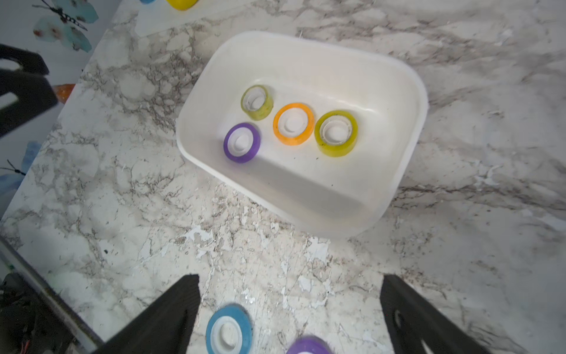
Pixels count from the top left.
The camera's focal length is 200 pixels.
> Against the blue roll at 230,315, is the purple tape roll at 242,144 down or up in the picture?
up
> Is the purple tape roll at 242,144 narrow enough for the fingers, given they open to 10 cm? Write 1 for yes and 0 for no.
1
